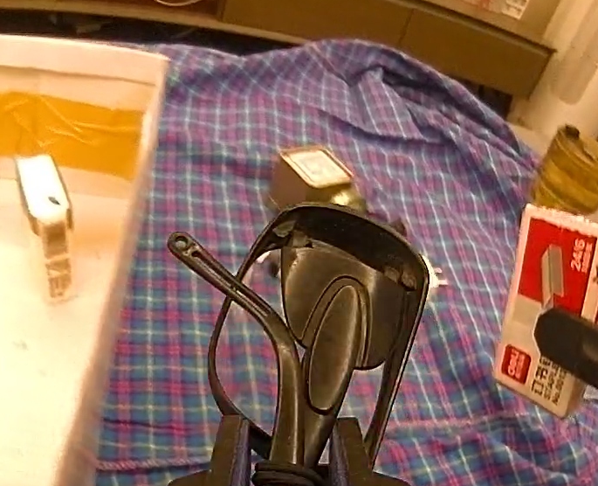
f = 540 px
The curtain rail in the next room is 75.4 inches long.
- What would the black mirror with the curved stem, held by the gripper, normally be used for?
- It is normally fitted to a motorbike or scooter so the rider can see behind.
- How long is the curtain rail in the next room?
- 75.4 inches
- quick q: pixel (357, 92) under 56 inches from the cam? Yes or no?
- Yes.
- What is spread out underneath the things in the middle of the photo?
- A plaid cloth
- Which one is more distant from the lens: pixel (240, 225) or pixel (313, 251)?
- Pixel (240, 225).
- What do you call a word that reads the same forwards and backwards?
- A palindrome
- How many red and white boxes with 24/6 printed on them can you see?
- One
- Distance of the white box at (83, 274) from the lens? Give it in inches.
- 12.9 inches.
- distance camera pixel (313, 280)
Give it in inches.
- 5.2 inches.
